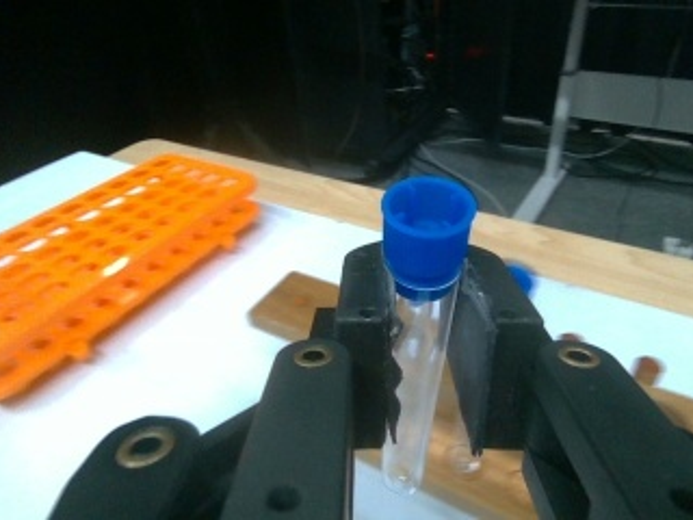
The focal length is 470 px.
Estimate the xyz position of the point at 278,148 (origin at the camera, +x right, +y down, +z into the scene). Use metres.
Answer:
(-0.238, -0.395, 1.679)

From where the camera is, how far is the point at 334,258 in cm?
38.6

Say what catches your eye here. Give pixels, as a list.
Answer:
- clear blue-capped test tube [419, 358]

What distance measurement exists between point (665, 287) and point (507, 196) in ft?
4.446

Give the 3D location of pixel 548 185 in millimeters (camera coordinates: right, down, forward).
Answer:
(704, -260, 1595)

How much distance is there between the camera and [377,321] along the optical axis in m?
0.072

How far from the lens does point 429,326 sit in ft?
0.272

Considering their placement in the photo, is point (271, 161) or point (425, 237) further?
point (271, 161)

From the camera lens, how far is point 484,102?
167.9 centimetres

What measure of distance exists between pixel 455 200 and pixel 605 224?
157.9cm

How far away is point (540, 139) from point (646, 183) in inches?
19.57

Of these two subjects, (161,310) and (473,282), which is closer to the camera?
(473,282)

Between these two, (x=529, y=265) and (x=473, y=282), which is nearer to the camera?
(x=473, y=282)

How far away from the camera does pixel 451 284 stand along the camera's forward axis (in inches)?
3.07

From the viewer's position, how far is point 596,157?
5.806 feet

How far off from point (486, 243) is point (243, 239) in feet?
0.708

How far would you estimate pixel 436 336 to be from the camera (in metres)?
0.085

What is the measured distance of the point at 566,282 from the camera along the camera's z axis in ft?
1.189
